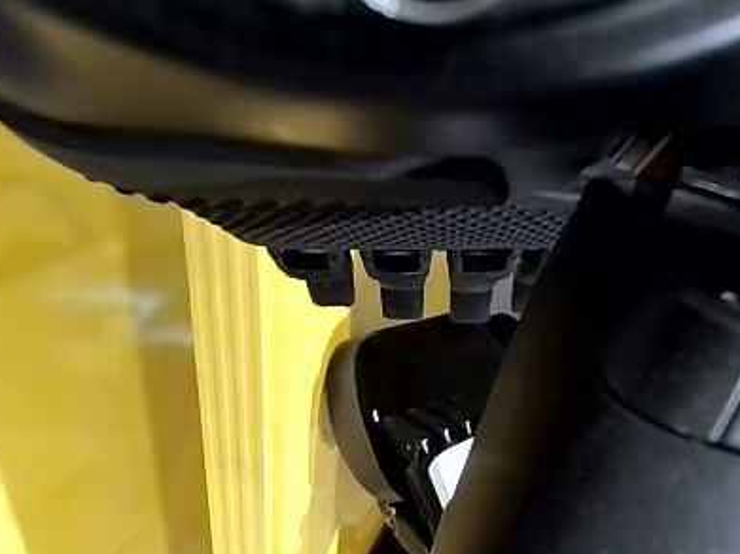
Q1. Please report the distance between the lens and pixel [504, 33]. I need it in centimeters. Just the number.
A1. 5

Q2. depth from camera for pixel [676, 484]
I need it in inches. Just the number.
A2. 2

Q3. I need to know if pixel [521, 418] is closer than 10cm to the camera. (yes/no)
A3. Yes.

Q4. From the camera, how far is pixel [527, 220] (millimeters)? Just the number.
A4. 83

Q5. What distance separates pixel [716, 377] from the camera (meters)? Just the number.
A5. 0.05

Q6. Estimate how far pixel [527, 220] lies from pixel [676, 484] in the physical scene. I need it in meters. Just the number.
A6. 0.04

